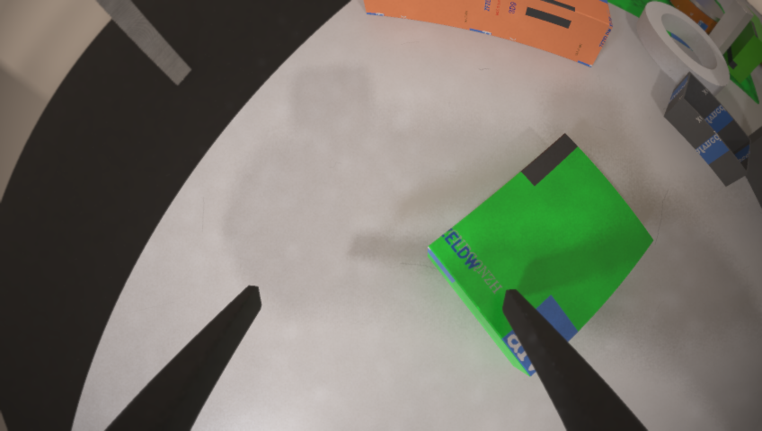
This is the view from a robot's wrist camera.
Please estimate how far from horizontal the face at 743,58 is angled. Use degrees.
90

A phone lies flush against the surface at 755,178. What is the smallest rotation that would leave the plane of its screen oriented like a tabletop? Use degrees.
90

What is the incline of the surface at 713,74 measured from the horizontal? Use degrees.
0

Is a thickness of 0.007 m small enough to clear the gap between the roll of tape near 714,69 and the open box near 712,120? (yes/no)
Yes.

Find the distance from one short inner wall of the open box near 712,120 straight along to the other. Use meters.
0.083

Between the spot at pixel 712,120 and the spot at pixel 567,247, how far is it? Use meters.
0.228

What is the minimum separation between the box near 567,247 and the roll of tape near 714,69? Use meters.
0.183

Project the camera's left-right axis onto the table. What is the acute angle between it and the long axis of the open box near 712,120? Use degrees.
45

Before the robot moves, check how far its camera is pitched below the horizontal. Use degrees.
72

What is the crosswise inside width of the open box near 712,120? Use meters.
0.043

